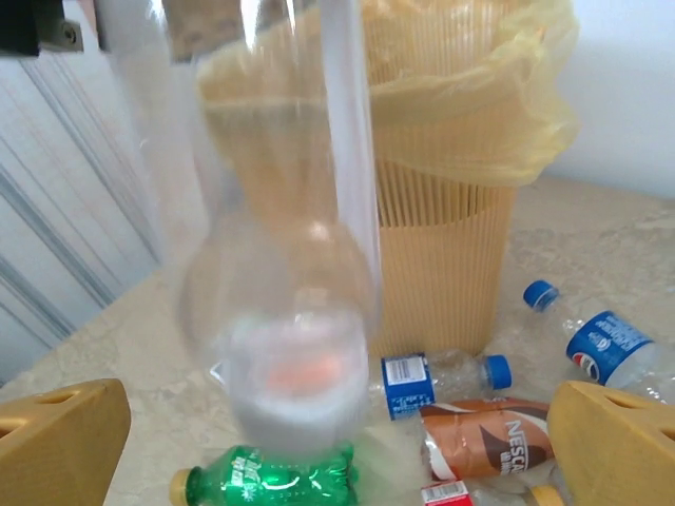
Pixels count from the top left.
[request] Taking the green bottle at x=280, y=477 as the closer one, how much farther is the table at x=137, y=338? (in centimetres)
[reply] approx. 23.7 cm
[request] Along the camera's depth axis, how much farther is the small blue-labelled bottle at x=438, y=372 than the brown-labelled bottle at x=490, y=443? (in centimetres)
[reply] approx. 5.6 cm
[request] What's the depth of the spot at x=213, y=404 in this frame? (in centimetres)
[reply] approx. 45.7 cm
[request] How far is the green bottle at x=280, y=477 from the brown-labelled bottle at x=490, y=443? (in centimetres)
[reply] approx. 16.5 cm
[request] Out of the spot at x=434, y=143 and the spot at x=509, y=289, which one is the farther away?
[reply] the spot at x=509, y=289
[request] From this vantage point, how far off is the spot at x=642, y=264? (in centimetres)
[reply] approx. 46.5 cm
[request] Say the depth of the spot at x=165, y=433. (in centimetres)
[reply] approx. 44.4 cm
